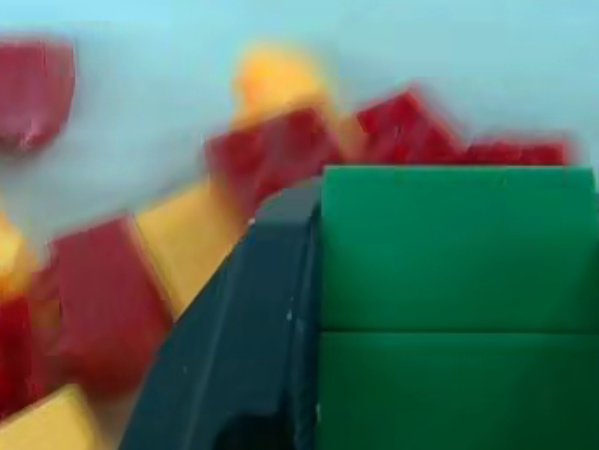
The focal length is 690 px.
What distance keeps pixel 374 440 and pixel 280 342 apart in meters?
0.021

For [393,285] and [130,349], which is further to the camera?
[130,349]

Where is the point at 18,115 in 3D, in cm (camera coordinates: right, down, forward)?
(-7.9, -3.2, 20.5)

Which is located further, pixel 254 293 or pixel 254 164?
pixel 254 164

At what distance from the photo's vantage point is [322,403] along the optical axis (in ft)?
0.258

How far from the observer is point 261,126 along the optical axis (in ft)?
0.559

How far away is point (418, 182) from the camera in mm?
82

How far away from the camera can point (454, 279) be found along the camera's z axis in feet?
0.258

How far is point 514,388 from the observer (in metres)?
0.075

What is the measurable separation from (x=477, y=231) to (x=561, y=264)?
1.0cm

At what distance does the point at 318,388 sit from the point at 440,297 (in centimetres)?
1.7

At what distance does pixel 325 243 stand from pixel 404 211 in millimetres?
10

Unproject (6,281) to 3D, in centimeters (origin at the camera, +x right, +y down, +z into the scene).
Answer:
(-6.6, 1.3, 16.9)

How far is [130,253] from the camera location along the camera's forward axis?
0.164 metres

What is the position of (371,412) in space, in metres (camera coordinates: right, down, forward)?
(0.008, 0.021, 0.077)

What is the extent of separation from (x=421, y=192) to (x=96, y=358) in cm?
9.7

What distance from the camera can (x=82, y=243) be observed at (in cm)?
16.7

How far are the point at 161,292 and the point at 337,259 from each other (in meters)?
0.085

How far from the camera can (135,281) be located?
15.9 centimetres

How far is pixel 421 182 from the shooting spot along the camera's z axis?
8.2 centimetres

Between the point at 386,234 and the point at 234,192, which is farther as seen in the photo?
the point at 234,192
